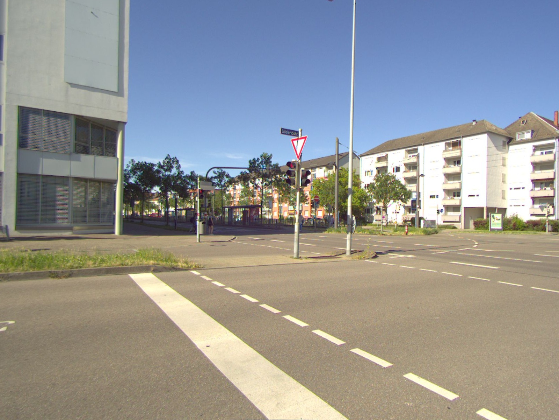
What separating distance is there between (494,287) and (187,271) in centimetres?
676

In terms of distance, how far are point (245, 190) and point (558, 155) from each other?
54103 millimetres

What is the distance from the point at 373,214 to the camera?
2838 inches

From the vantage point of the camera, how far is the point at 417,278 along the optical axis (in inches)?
313

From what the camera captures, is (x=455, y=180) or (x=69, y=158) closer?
(x=69, y=158)

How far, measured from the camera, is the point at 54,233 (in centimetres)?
1873

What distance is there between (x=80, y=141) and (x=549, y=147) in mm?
63921

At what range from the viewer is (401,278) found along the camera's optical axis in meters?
7.88

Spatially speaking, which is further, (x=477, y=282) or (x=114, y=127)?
(x=114, y=127)

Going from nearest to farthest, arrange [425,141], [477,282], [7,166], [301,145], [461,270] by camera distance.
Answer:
[477,282]
[461,270]
[301,145]
[7,166]
[425,141]

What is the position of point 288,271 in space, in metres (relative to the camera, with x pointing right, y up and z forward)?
(0.21, -1.46, 8.57)

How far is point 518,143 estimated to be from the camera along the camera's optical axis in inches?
2220

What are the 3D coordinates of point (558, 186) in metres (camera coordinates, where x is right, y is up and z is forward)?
(43.62, 3.53, 53.63)

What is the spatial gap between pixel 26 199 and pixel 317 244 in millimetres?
16195

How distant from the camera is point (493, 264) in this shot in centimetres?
1050

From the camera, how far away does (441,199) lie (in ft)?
196

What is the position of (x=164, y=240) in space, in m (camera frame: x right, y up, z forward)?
(-6.11, -1.54, 18.28)

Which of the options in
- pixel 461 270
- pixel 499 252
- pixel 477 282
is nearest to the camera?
pixel 477 282

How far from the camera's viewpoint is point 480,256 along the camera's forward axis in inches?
496

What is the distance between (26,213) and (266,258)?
15.9 meters

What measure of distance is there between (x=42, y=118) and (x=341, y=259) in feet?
61.4

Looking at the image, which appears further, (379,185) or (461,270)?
(379,185)

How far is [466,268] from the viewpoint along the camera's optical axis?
9.64m
